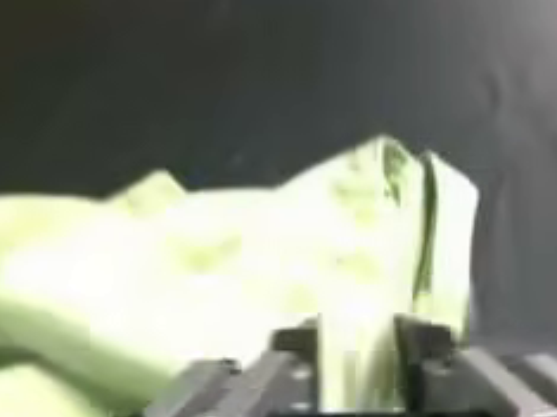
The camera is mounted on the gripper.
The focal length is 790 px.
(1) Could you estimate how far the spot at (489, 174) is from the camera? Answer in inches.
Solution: approx. 15 inches
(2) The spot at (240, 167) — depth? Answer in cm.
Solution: approx. 40 centimeters
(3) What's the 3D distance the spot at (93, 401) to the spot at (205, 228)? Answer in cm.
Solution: approx. 8 centimeters
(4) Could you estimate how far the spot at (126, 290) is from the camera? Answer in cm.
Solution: approx. 29 centimeters
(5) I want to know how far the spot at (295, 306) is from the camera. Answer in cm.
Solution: approx. 29 centimeters
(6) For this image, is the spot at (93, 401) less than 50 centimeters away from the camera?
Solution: yep
